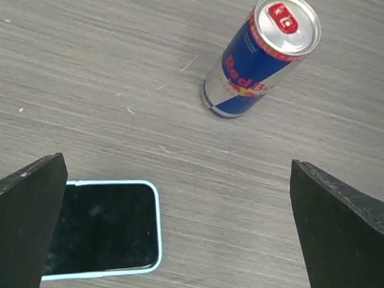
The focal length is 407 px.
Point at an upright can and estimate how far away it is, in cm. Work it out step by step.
Location: (260, 55)
Edge pixels: (235, 33), (281, 79)
Span in the image = √((281 − 235)² + (79 − 33)²) = 65 px
Real span ≈ 4.9 cm
Depth = focal length × real span / span in the image = 407 × 4.9 / 65 = 30.7 cm
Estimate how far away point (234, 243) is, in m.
0.36
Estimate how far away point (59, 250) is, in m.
0.32
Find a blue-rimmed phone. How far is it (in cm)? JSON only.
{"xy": [107, 227], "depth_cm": 33.1}
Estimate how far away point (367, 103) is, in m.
0.45
